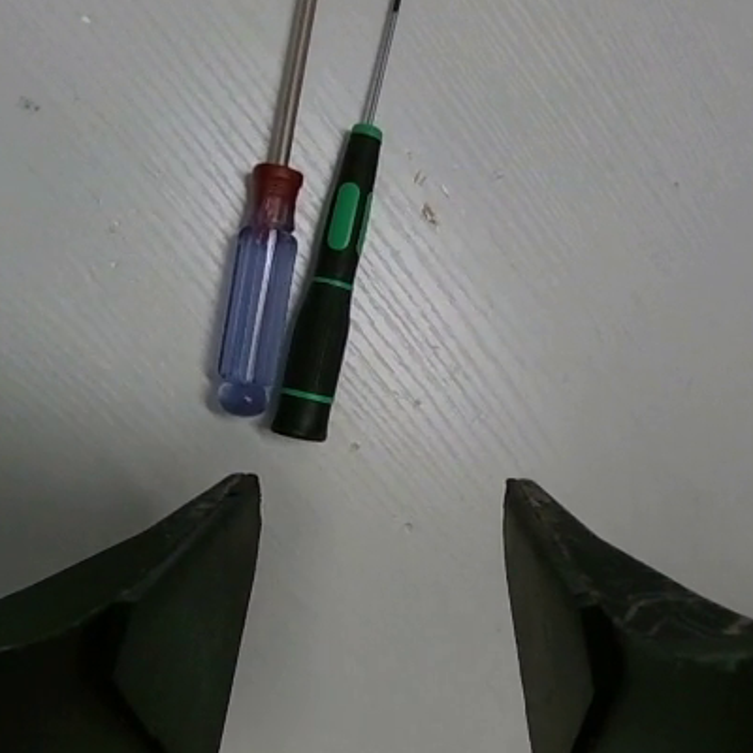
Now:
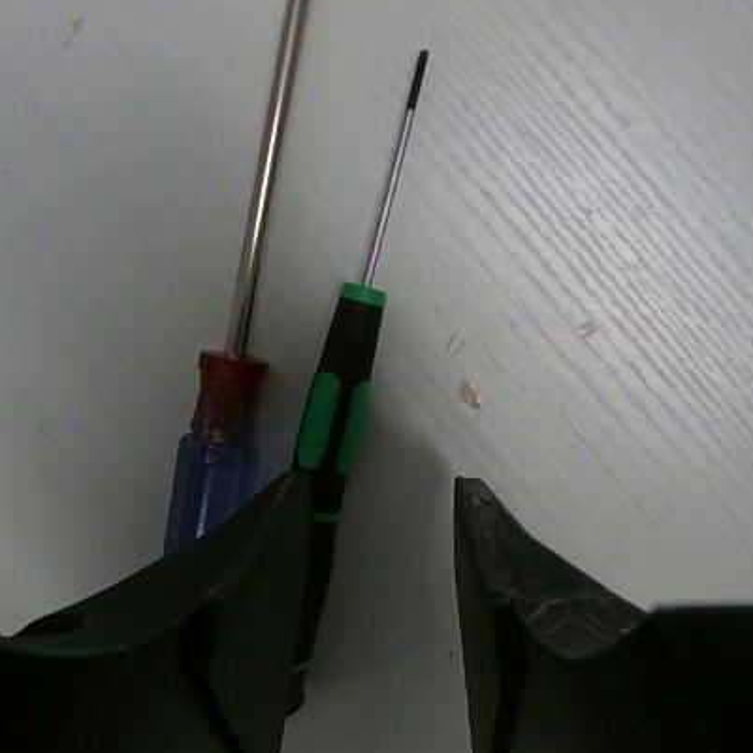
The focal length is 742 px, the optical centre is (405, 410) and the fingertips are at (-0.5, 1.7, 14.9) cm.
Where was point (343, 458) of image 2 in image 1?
[359, 245]
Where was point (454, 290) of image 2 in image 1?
[420, 139]
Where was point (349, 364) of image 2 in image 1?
[362, 178]
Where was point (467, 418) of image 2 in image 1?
[429, 229]
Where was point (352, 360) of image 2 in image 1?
[363, 176]
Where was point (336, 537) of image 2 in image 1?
[351, 301]
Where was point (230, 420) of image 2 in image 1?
[282, 213]
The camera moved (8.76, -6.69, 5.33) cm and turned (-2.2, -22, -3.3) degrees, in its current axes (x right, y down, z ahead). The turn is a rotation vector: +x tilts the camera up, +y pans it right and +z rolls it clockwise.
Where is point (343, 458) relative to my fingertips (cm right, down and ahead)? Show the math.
Match in image 1: (359, 245)
Lens distortion: small
Corrected for the turn = (359, 245) rotated by (2.2, 22, 3.3) degrees = (665, 211)
Shift in x = 665 − 343 = 322 px
Pixels from centre = 665 − 405 = 260 px
Depth = (focal length × move right − pixels from centre × move ahead) ÷ shift = (742 × 8.76 − 260 × 5.33) ÷ 322 = (6499.92 − 1385.8) ÷ 322 = 5114.12 ÷ 322 = 15.9 cm
Right of the camera = (x − centre x) × depth ÷ focal length = (343 − 405) × 15.9 ÷ 742 = -1.3 cm
Down from the camera = (y − centre y) × depth ÷ focal length = (458 − 410) × 15.9 ÷ 742 = 1.0 cm
From the fingertips = (right, down, depth) − fingertips = (-1.3, 1.0, 15.9) − (-0.5, 1.7, 14.9) = (-0.8, -0.7, 1.0) cm
Between the fingers? maybe
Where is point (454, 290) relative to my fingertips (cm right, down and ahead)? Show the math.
Match in image 1: (420, 139)
Lens distortion: small
Corrected for the turn = (420, 139) rotated by (2.2, 22, 3.3) degrees = (744, 89)
Shift in x = 744 − 454 = 290 px
Pixels from centre = 744 − 405 = 339 px
Depth = (focal length × move right − pixels from centre × move ahead) ÷ shift = (742 × 8.76 − 339 × 5.33) ÷ 290 = (6499.92 − 1806.87) ÷ 290 = 4693.05 ÷ 290 = 16.2 cm
Right of the camera = (x − centre x) × depth ÷ focal length = (454 − 405) × 16.2 ÷ 742 = 1.1 cm
Down from the camera = (y − centre y) × depth ÷ focal length = (290 − 410) × 16.2 ÷ 742 = -2.6 cm
From the fingertips = (right, down, depth) − fingertips = (1.1, -2.6, 16.2) − (-0.5, 1.7, 14.9) = (1.6, -4.3, 1.3) cm
Between the fingers? no
